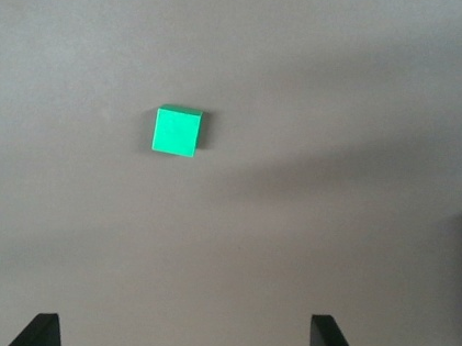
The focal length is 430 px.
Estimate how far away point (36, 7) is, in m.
0.35
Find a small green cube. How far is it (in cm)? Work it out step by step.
Pixel: (177, 132)
Endpoints: (173, 154), (180, 107)
Apparent span = √((180 − 173)² + (154 − 107)²) = 48 px
True span ≈ 4.0 cm
Distance from the camera = focal length × true span / apparent span = 430 × 4.0 / 48 = 35.8 cm
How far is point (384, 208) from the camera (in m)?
0.39
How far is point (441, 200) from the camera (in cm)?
38.4
